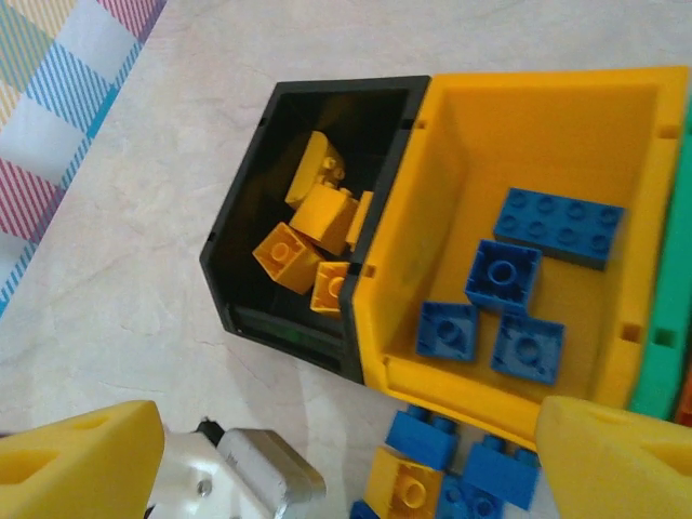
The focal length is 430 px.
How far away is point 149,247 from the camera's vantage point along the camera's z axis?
436mm

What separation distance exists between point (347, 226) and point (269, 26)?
1.002 feet

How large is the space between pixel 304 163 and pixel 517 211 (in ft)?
0.52

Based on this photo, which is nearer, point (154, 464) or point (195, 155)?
point (154, 464)

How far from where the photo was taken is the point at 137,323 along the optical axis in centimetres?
40.3

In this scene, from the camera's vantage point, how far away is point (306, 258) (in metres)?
0.29

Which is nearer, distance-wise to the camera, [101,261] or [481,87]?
[481,87]

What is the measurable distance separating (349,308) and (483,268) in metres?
0.08

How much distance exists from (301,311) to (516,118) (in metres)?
0.19

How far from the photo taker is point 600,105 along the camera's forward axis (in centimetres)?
20.6

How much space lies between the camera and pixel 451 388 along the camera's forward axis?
0.699 ft

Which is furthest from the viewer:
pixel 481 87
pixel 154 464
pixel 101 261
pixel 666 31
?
pixel 101 261

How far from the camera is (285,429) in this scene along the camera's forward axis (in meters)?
0.29

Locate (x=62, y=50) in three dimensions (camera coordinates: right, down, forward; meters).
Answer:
(-0.384, -0.290, 0.579)

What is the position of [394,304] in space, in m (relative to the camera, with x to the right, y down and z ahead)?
(0.029, 0.024, 0.233)

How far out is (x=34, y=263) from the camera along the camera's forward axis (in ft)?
1.75

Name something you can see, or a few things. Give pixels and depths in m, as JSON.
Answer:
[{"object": "black bin", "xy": [283, 320], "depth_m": 0.272}, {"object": "yellow bin", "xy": [541, 130], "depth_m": 0.237}]

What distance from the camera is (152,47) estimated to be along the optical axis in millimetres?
594
